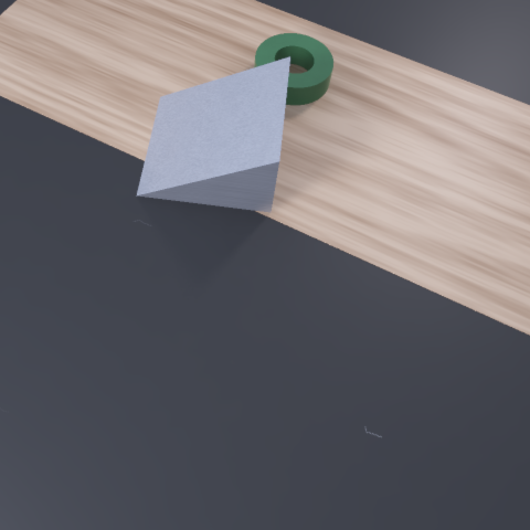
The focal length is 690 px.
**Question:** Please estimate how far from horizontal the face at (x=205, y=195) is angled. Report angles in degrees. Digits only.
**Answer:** 90

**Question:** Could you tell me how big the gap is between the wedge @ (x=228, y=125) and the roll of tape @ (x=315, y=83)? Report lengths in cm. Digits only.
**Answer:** 0.9

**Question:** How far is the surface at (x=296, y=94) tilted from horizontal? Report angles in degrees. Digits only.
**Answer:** 90

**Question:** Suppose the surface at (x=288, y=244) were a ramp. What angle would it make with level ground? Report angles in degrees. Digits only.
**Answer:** 0

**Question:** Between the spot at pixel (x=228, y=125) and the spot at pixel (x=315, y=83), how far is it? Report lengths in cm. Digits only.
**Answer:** 9.3

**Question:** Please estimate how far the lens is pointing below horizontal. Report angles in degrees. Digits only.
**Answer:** 58

